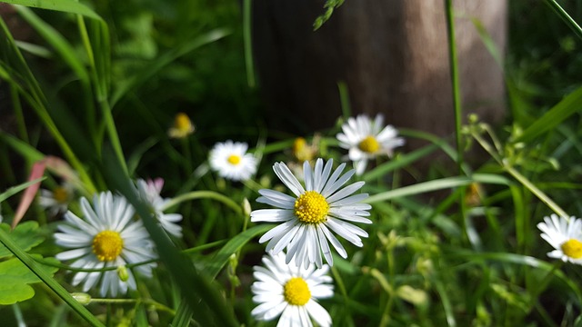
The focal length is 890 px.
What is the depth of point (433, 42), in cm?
29.7
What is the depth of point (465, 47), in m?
0.307
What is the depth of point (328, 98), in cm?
32.1
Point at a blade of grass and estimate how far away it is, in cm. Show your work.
Location: (435, 186)
Edges: (364, 201), (506, 179)
Span in the image = sqrt((506 - 364)^2 + (201 - 179)^2) = 144 px
Physical span ≈ 3.7 cm
Distance from the camera = focal length * physical span / span in the image = 890 * 3.7 / 144 = 22.9 cm
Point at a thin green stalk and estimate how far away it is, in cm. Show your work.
Location: (519, 176)
Edges: (471, 133), (567, 217)
Span in the image = sqrt((567 - 471)^2 + (217 - 133)^2) = 128 px
Physical span ≈ 3.3 cm
Distance from the camera = focal length * physical span / span in the image = 890 * 3.3 / 128 = 22.9 cm
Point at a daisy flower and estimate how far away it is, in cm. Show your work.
Location: (313, 213)
Edges: (259, 239), (366, 193)
Span in the image = sqrt((366 - 259)^2 + (239 - 193)^2) = 116 px
Physical span ≈ 2.4 cm
Distance from the camera = focal length * physical span / span in the image = 890 * 2.4 / 116 = 18.4 cm
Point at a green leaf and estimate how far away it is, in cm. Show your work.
Location: (165, 62)
Edges: (111, 97), (223, 28)
Span in the image = sqrt((223 - 111)^2 + (97 - 28)^2) = 132 px
Physical span ≈ 3.9 cm
Distance from the camera = focal length * physical span / span in the image = 890 * 3.9 / 132 = 26.3 cm
